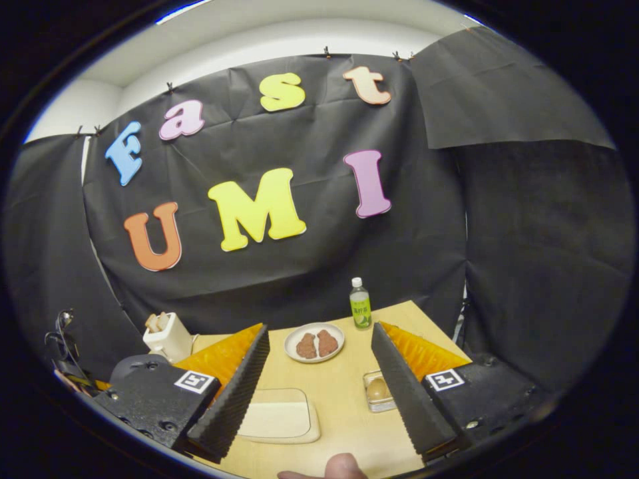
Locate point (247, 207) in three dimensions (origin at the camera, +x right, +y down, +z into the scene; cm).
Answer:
(-28.8, -14.7, 81.7)

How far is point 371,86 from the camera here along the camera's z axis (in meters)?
0.792

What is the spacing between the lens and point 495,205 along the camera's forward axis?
0.657 meters

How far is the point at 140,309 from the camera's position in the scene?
747mm

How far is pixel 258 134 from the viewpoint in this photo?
0.770 meters

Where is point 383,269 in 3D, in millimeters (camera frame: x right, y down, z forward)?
(286, 149, 918)

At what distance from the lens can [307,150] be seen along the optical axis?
2.671 ft

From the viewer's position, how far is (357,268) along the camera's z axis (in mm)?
905

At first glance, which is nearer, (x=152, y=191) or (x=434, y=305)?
(x=152, y=191)

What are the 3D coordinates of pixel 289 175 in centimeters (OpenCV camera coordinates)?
(-11.8, -29.0, 82.3)

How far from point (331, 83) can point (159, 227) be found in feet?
3.565

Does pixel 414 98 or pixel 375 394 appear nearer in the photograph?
pixel 375 394

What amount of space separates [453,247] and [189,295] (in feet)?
4.111

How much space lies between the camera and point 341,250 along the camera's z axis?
2.875ft

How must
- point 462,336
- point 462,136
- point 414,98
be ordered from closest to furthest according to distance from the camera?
point 462,136 → point 414,98 → point 462,336

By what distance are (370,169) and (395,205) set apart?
203mm

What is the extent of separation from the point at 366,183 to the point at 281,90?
64.4 cm

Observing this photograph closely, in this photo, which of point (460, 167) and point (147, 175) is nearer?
point (147, 175)

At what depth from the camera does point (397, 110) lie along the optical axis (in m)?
0.791

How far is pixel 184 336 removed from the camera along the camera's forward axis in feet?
2.069

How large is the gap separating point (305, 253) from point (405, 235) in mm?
451

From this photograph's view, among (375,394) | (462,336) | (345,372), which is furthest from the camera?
(462,336)

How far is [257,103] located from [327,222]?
69.1cm
